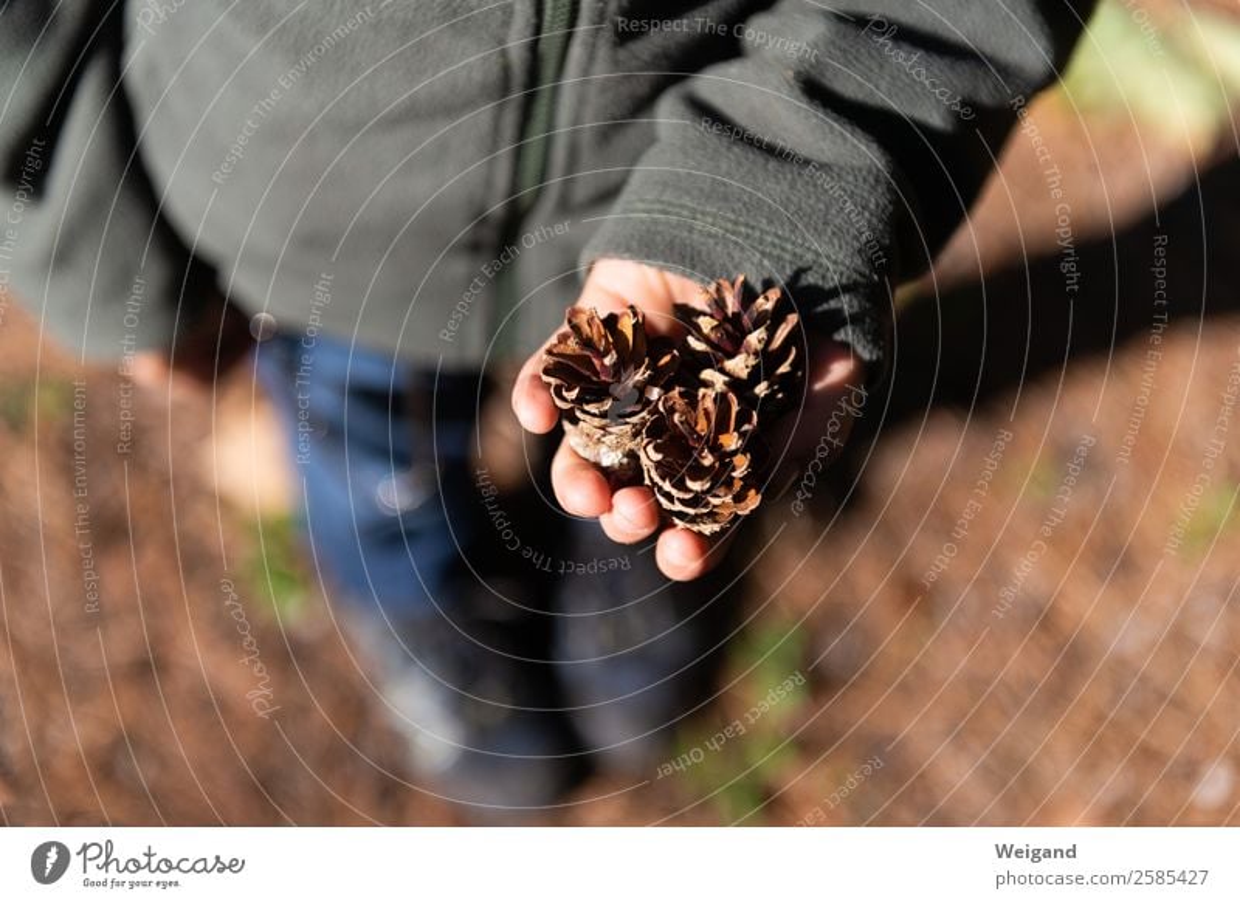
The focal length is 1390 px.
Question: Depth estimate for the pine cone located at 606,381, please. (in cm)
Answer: about 38.0 cm

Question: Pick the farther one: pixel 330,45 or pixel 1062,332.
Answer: pixel 1062,332

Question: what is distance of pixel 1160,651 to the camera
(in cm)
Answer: about 47.9 cm

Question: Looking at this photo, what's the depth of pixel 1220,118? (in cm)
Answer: about 49.9 cm

